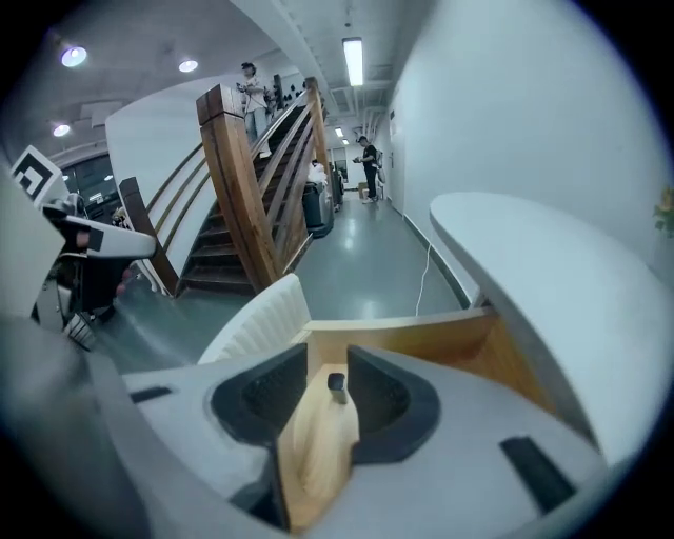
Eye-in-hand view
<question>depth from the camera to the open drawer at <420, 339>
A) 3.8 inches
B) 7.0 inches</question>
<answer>B)</answer>
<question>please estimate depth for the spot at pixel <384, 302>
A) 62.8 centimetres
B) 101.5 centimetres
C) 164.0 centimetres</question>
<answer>B)</answer>
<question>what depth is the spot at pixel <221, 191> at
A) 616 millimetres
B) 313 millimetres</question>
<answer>A)</answer>
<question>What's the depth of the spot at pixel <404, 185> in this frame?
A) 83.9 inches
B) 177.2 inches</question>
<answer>A)</answer>
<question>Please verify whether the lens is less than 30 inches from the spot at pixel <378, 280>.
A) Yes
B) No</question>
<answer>B)</answer>
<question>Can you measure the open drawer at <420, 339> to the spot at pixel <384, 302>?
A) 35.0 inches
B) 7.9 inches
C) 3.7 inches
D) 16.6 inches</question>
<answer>A)</answer>
